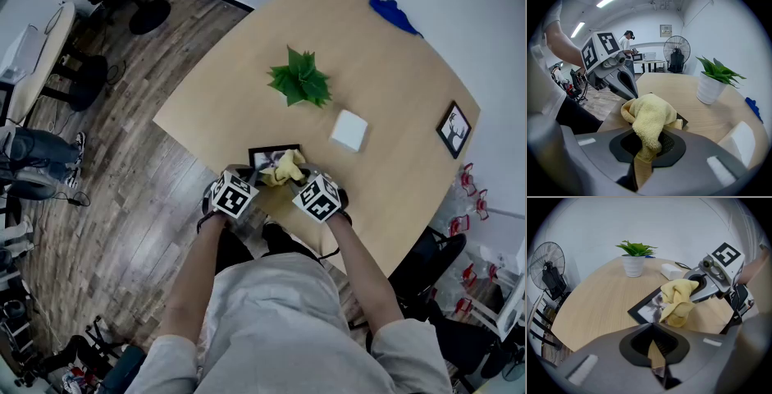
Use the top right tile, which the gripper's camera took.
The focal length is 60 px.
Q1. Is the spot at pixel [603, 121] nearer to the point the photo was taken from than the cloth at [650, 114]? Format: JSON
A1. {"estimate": false}

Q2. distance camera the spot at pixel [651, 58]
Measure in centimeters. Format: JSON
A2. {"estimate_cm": 147.0}

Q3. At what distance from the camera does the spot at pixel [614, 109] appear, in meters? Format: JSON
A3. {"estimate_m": 0.169}

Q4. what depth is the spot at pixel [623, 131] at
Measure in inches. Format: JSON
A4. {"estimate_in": 2.7}

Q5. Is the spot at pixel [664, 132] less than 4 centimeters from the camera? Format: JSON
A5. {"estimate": false}

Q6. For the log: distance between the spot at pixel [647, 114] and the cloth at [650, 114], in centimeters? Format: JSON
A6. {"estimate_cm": 0.3}

